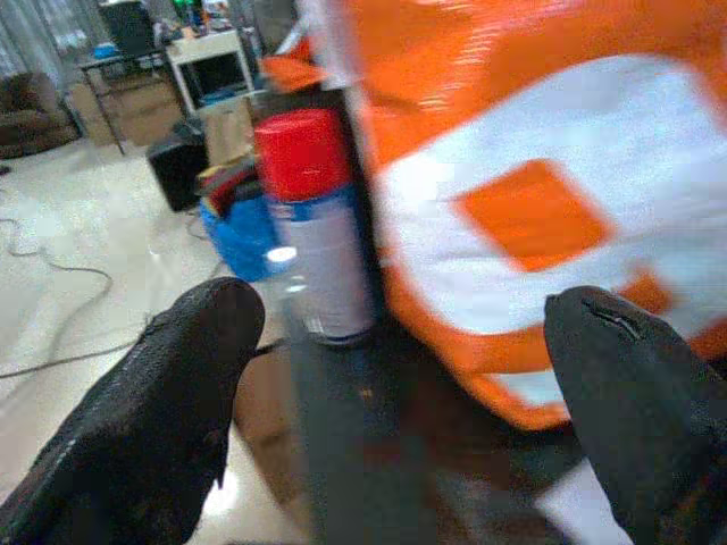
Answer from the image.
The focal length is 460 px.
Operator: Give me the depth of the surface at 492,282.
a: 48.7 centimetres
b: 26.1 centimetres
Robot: b: 26.1 centimetres
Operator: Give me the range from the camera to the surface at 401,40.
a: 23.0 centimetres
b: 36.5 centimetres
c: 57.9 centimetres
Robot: a: 23.0 centimetres
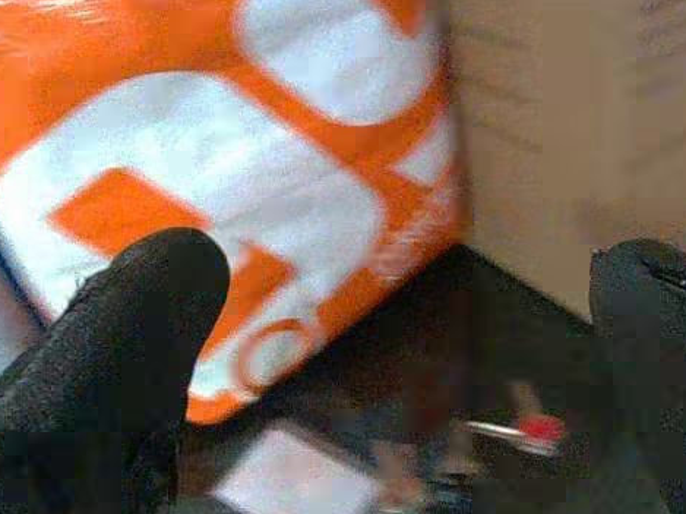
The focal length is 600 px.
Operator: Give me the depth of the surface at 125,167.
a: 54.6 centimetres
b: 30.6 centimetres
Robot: b: 30.6 centimetres
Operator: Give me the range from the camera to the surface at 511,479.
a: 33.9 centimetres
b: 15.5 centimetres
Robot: a: 33.9 centimetres
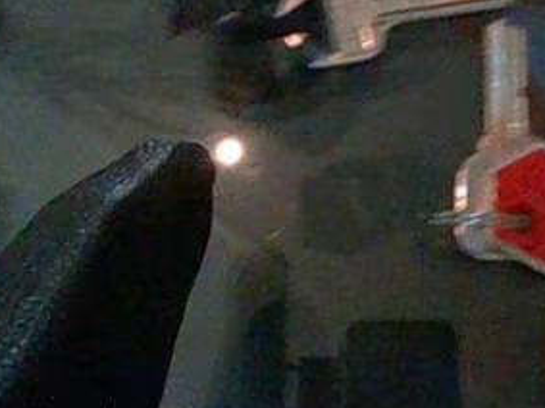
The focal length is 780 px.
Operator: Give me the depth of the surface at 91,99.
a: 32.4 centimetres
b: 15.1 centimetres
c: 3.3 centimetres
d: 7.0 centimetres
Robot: b: 15.1 centimetres
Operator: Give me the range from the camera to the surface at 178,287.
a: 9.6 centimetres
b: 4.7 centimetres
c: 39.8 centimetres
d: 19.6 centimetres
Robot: a: 9.6 centimetres
